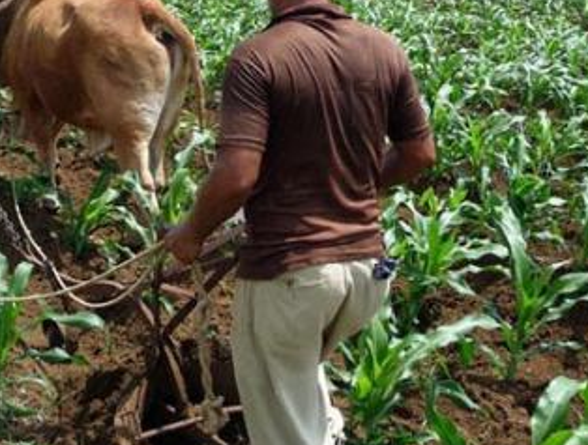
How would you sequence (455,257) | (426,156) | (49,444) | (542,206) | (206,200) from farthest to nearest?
(542,206), (455,257), (49,444), (426,156), (206,200)

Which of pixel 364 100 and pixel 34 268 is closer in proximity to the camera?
pixel 364 100

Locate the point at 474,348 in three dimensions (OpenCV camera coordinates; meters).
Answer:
(0.87, 0.61, 4.49)

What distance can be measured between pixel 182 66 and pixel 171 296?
1.63m

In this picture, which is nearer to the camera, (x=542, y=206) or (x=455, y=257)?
(x=455, y=257)

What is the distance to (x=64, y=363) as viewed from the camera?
167 inches

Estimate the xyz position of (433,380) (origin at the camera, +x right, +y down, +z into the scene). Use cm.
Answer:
(57, 66, 383)

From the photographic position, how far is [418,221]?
492 centimetres

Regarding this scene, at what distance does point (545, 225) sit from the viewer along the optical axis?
20.0 ft

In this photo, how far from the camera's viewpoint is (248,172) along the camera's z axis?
257cm

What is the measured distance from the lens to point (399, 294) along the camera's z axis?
5090 millimetres

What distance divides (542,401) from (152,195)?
2728 mm

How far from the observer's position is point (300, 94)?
8.60 feet

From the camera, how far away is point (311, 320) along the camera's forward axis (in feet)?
9.20

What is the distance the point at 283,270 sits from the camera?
2.75 meters

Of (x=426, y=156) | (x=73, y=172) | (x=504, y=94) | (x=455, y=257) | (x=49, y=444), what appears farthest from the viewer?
(x=504, y=94)

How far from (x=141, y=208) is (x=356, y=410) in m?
2.28

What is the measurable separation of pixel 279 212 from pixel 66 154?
16.6 ft

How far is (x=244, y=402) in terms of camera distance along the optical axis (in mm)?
2981

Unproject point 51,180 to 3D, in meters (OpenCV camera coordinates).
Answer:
(-1.75, -0.30, 6.26)

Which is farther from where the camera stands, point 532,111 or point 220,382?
point 532,111

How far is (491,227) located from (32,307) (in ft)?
9.46

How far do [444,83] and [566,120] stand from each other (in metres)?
1.17
